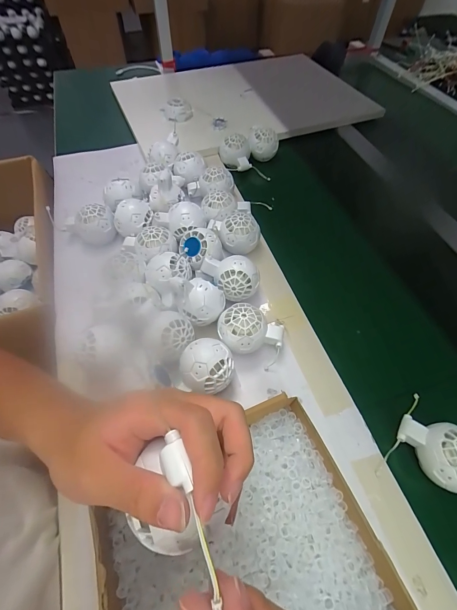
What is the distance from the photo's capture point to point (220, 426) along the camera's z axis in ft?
0.592

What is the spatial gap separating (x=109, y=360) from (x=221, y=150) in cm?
46.9

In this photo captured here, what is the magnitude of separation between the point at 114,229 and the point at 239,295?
248 mm

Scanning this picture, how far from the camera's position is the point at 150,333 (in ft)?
1.104

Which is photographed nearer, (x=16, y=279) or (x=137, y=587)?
(x=137, y=587)

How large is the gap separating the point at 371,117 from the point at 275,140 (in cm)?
28.9

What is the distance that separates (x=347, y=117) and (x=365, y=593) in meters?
0.805

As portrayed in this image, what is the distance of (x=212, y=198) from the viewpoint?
0.469 metres

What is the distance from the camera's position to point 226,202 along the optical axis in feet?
1.535

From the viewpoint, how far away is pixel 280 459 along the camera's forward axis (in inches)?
11.16

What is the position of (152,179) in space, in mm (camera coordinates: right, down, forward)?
(-130, -215, 505)

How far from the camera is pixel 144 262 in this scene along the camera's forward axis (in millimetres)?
424

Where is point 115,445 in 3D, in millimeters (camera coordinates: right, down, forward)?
(-62, 78, 162)

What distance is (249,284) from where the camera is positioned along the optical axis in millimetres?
390

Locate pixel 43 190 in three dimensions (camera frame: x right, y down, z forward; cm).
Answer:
(-35.6, -21.9, 56.6)

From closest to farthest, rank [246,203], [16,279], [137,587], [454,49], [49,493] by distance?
[137,587] < [49,493] < [246,203] < [16,279] < [454,49]

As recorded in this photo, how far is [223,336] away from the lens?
0.362 m

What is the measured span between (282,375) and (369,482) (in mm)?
140

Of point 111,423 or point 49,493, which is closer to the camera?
point 111,423

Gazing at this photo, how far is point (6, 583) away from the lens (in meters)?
0.216

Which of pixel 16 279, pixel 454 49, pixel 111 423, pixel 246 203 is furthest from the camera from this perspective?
pixel 454 49

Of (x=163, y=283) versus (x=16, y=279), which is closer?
(x=163, y=283)

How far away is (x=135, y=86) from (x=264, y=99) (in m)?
0.337
